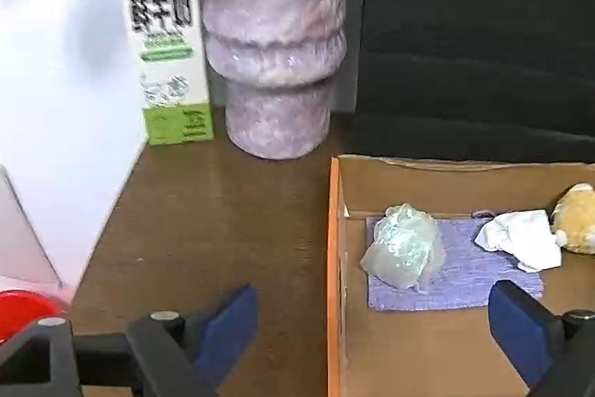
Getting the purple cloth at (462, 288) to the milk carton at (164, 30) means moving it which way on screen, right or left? Left
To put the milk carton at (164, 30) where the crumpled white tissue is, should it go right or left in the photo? Right
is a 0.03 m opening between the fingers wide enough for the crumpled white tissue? No
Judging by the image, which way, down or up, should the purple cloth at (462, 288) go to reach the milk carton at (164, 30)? Up
